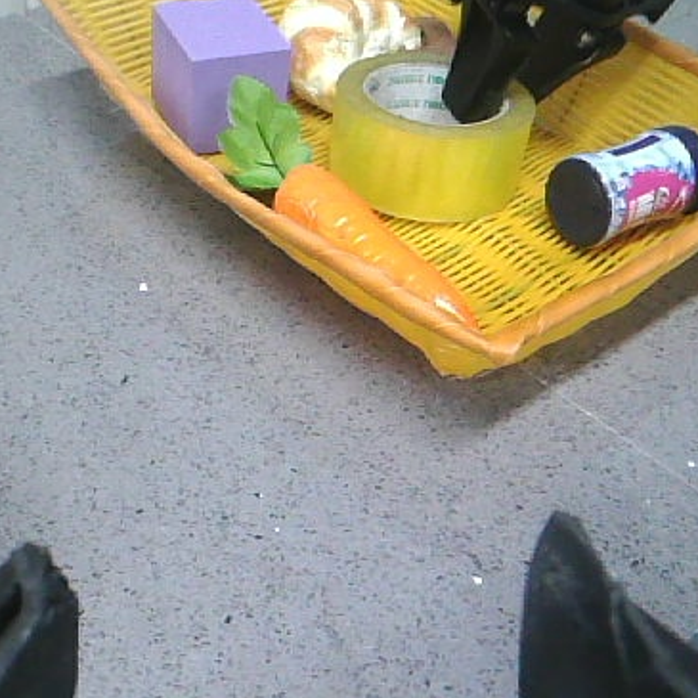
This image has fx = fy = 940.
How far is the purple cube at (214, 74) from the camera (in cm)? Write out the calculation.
Actual size ≈ 7.8 cm
Endpoints: (153, 74), (287, 74)
Size in pixels = 287 - 153 = 134 px
Depth = focal length * actual size / size in pixels = 940 * 7.8 / 134 = 54.7 cm
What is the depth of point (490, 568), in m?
0.364
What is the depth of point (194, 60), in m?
0.496
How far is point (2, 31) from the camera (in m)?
0.682
